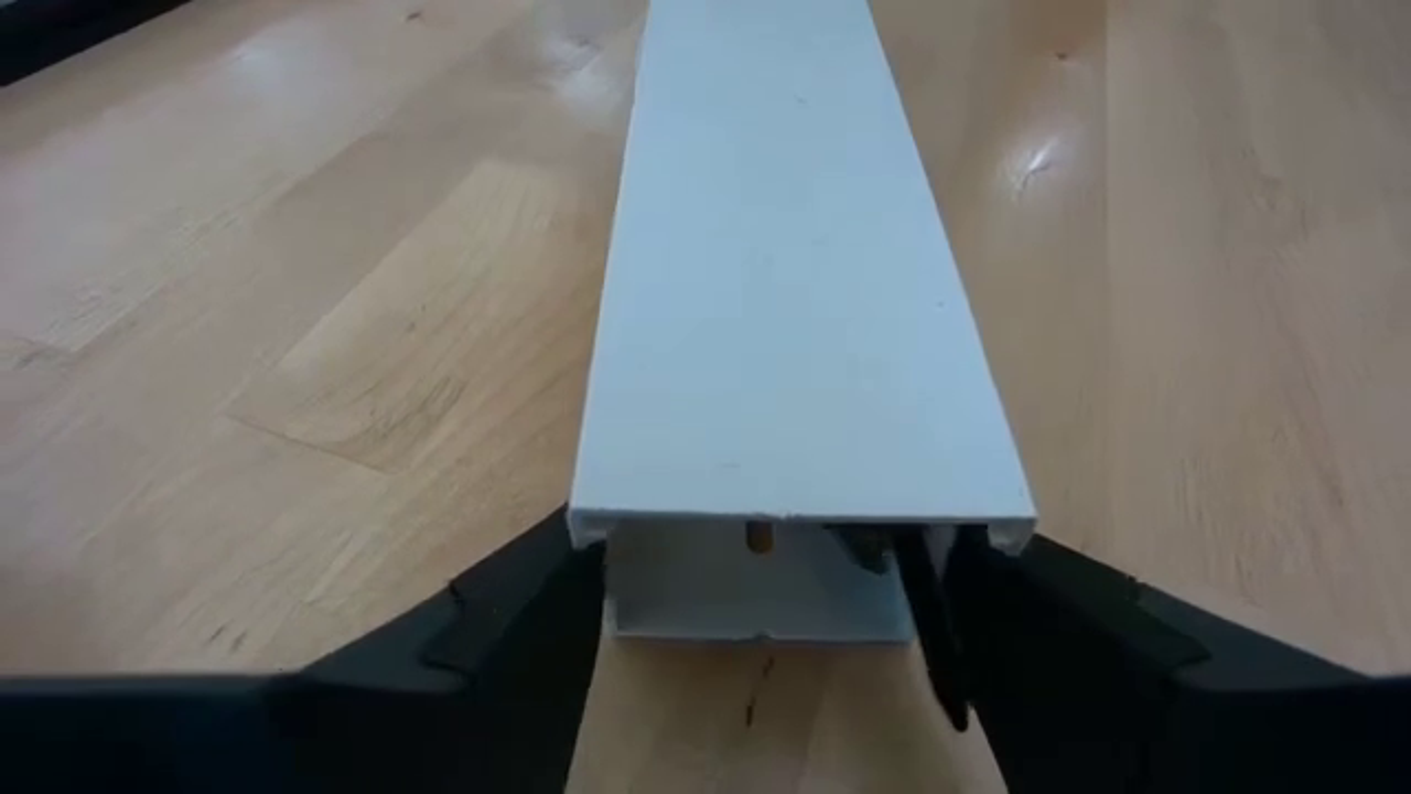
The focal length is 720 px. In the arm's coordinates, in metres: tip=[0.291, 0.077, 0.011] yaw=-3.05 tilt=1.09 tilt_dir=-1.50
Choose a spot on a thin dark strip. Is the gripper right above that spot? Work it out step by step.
Thin dark strip: at (927, 642)
Going straight down, the gripper lands at: (776, 528)
Offset right in the image ≈ 0.019 m
Offset up in the image ≈ -0.019 m
Image right, in the arm's axes = (cos(yaw), sin(yaw)) = (cos(-3.05), sin(-3.05)) = (-0.996, -0.091)
Image up, in the arm's axes = (-sin(yaw), cos(yaw)) = (0.091, -0.996)
Move = offset right × image right + offset up × image up = 0.019 × (-0.996, -0.091) + (-0.019) × (0.091, -0.996) = (-0.021, 0.017) m
Target = tip + move = (0.291, 0.077) + (-0.021, 0.017) = (0.270, 0.094) m
Distance to move = √((-0.021)² + 0.017²) = 0.027 m
Lined up (within 0.02 m)? 0.027 ≥ 0.02, so no
